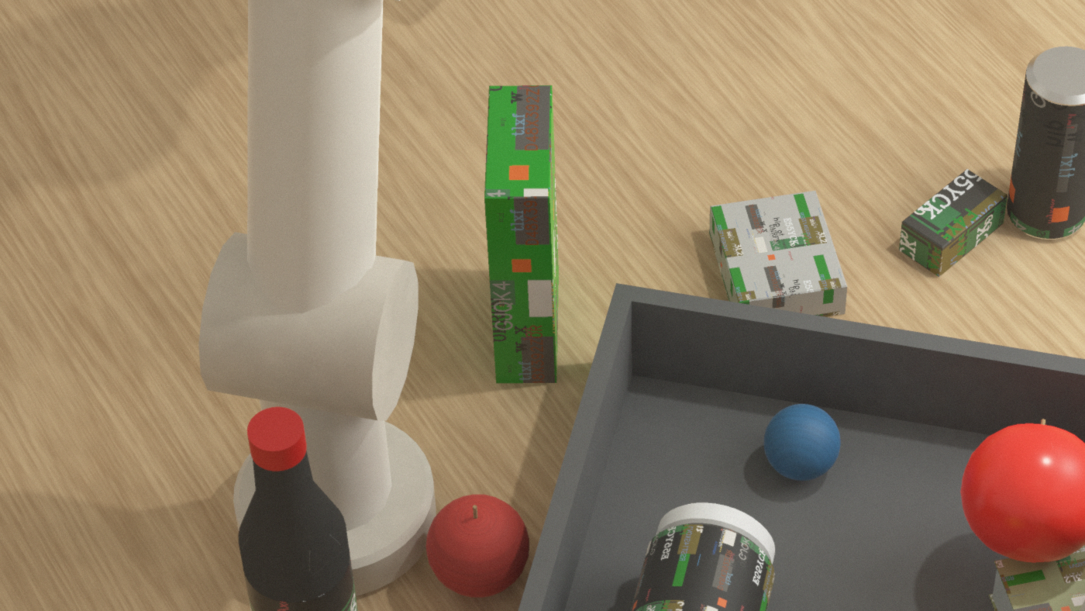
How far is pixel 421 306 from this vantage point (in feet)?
5.99

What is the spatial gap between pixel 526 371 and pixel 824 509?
212 mm

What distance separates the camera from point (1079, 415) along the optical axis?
5.585 feet

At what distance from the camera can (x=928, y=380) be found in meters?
1.71

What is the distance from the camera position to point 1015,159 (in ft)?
5.96

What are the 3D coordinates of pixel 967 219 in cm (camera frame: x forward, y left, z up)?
(182.2, -27.9, 5.7)

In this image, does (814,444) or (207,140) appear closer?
(814,444)

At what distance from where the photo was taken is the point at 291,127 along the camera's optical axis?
1.47 meters

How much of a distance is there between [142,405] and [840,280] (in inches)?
17.96

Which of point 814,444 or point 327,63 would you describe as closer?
point 327,63

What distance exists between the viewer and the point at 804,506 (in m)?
1.70

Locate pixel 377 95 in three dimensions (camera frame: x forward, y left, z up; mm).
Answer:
(1493, 89, 113)

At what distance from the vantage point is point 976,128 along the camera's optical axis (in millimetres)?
1918

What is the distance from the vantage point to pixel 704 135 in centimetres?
192.1

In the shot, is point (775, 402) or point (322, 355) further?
point (775, 402)

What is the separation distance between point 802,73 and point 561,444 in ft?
1.22
